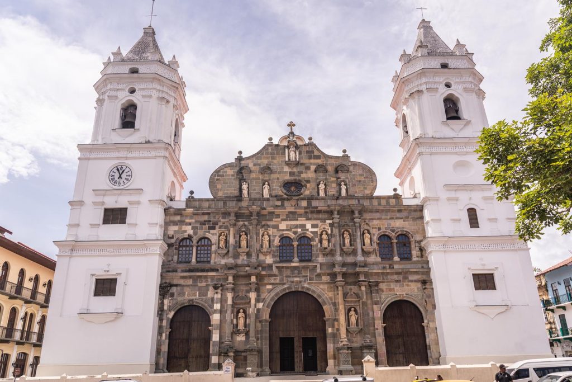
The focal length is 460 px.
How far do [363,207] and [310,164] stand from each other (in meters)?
4.33

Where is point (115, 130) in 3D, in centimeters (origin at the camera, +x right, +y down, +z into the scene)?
(-1040, -371, 2803)

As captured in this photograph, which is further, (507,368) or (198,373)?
(198,373)

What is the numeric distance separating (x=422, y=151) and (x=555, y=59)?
1101 cm

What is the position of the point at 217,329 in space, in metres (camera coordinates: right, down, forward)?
(-3.60, 7.29, 24.20)

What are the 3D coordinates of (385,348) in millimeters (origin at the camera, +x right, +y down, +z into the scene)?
(5186, 8210, 24062)

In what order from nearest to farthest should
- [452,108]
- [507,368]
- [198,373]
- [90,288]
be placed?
[507,368] → [198,373] → [90,288] → [452,108]

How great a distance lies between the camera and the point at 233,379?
2106 cm

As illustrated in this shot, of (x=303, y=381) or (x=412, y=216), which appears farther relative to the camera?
(x=412, y=216)

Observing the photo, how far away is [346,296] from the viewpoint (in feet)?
81.8

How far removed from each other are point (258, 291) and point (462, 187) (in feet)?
42.9

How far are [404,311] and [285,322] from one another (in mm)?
6531

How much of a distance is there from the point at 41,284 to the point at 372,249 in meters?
25.5

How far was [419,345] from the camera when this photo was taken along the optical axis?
24469 millimetres

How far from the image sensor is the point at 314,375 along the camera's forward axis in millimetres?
23578

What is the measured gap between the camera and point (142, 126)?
28.0 m

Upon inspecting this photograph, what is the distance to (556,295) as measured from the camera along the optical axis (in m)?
38.9

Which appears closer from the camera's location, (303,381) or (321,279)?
(303,381)

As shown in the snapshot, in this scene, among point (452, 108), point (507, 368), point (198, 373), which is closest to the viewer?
point (507, 368)

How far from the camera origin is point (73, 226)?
25703mm

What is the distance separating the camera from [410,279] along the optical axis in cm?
2547

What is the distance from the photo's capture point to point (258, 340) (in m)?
24.3

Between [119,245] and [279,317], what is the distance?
9548 millimetres
